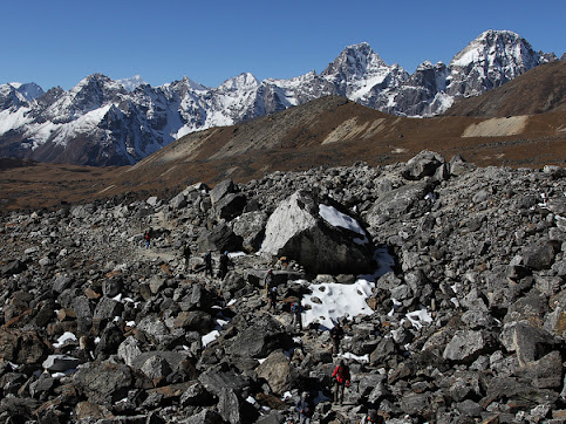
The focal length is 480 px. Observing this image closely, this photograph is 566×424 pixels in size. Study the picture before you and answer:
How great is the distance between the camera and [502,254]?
21680 millimetres

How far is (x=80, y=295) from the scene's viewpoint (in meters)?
21.7

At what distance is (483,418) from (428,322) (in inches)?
256

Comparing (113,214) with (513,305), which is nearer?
(513,305)

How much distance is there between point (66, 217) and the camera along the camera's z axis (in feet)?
114

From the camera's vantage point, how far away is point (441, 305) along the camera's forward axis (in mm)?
20448

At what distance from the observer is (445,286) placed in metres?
21.6

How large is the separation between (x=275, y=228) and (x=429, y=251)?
7441 mm

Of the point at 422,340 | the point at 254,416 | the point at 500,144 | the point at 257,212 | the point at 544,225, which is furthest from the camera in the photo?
the point at 500,144

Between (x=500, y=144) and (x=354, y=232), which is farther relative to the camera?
(x=500, y=144)

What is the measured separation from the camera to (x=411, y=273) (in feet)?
71.6

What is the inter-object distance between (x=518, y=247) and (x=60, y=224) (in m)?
28.4

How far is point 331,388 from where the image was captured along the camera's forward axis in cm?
1630

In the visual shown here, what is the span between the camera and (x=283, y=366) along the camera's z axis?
16531 millimetres

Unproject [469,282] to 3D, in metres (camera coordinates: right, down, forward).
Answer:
(7.72, 3.03, 21.25)

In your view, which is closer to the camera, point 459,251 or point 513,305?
point 513,305

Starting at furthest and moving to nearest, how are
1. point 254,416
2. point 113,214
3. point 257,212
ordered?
point 113,214 > point 257,212 > point 254,416

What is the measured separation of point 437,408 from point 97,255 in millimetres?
20300

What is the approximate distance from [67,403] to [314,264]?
12.4 m

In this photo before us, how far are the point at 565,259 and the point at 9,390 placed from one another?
67.5 ft

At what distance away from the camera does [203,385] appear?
1526 centimetres

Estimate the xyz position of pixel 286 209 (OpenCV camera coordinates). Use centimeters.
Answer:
(10, -11, 2474)

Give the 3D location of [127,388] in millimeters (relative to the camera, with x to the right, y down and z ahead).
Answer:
(-5217, 5910, 15354)
